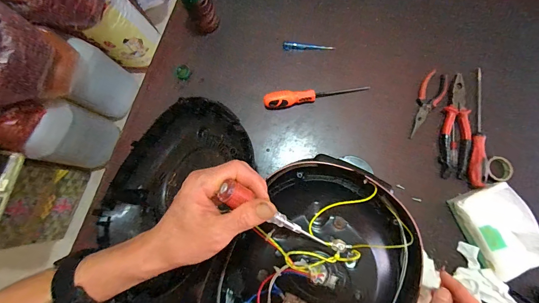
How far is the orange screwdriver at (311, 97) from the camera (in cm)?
61.6
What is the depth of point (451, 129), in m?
0.573
